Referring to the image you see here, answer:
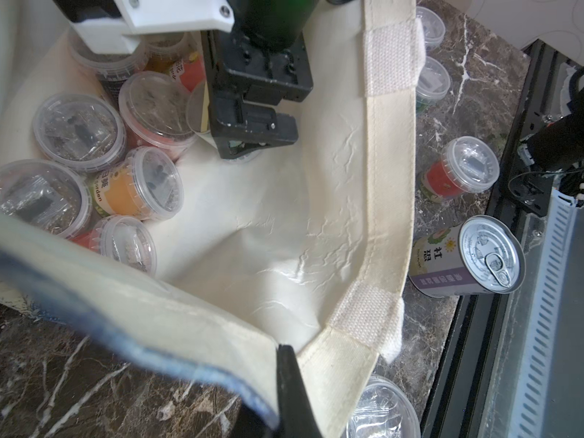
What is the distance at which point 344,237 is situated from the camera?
0.590 feet

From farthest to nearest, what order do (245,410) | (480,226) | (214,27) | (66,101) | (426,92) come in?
(426,92)
(480,226)
(66,101)
(214,27)
(245,410)

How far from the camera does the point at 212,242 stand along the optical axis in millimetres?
261

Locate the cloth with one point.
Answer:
[268, 227]

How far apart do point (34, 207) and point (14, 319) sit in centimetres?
12.1

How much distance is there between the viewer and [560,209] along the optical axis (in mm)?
419

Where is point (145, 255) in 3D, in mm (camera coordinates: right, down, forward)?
(-133, 31, 212)

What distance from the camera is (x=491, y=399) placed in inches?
11.85

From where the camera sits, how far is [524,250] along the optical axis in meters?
0.379

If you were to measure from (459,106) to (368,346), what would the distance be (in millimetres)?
469

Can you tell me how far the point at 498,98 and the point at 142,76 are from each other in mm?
584

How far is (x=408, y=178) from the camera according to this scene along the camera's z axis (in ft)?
0.542

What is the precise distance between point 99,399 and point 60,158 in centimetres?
20.7

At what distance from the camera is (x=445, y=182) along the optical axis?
33.1 cm

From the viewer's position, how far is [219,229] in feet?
0.874

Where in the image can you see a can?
(457,265)

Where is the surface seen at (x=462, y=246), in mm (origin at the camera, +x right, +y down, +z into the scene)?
(170, 26, 259)

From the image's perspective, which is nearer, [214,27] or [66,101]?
[214,27]

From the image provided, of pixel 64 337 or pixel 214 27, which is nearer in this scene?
pixel 214 27
